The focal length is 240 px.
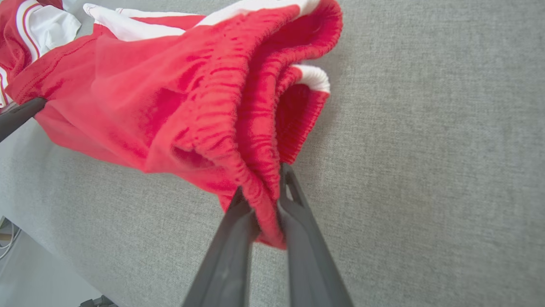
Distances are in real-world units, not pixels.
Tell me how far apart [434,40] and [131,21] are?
0.779ft

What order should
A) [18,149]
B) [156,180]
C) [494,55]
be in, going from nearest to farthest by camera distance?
[494,55] → [156,180] → [18,149]

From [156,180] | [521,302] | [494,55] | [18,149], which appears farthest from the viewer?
[18,149]

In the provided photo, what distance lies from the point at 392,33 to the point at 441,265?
0.393 ft

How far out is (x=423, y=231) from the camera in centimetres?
10.2

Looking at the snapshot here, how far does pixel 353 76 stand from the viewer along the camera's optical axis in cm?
13.2

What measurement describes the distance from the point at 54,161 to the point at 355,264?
0.299 meters

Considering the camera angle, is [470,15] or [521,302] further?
[470,15]

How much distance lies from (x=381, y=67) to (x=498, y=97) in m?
0.054

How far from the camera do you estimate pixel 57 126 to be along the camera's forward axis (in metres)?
0.210

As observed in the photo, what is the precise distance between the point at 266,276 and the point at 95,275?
0.520 feet

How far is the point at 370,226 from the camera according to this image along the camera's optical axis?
11.0 centimetres

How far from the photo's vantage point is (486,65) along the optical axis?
0.353ft

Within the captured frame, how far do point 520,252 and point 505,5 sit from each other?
0.398 ft

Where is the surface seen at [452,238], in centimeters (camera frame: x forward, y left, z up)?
(9.7, -7.5, -3.5)

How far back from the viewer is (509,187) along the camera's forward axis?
0.093 m

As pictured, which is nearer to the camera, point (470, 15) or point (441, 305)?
point (441, 305)

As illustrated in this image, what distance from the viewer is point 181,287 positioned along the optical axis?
149mm

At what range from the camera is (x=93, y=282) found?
0.192m

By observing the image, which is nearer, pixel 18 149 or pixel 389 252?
pixel 389 252

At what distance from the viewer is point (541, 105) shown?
0.311 feet

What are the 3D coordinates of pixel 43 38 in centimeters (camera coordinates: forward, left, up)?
(31.5, 32.0, 16.0)

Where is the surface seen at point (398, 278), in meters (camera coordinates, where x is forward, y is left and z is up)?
(0.101, -0.054, -0.053)
